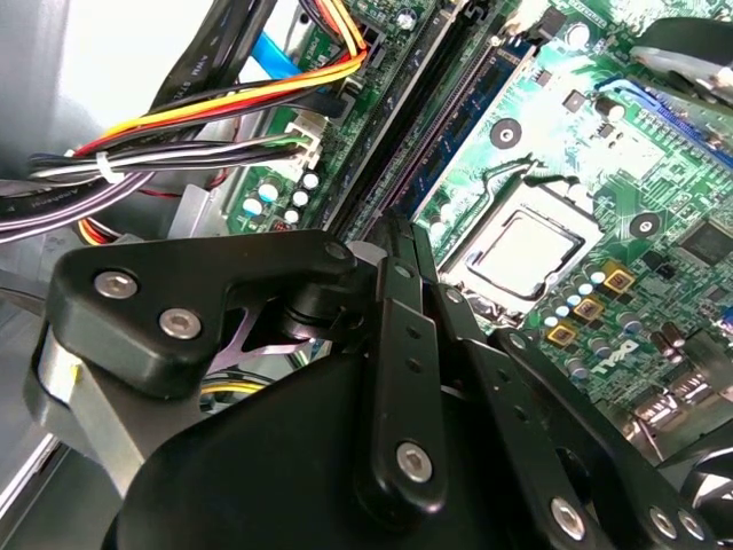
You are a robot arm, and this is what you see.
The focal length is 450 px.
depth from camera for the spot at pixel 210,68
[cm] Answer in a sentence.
The estimated depth of the spot at pixel 210,68 from the camera is 11.8 cm.
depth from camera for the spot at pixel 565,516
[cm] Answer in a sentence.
The estimated depth of the spot at pixel 565,516 from the camera is 6.5 cm.
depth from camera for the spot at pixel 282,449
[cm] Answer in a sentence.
The estimated depth of the spot at pixel 282,449 from the camera is 6.4 cm.
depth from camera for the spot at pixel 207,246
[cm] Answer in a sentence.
The estimated depth of the spot at pixel 207,246 from the camera is 9.3 cm.
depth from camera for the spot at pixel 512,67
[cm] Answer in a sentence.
The estimated depth of the spot at pixel 512,67 from the camera is 15.8 cm.
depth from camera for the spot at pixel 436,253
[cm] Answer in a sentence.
The estimated depth of the spot at pixel 436,253 from the camera is 20.4 cm.
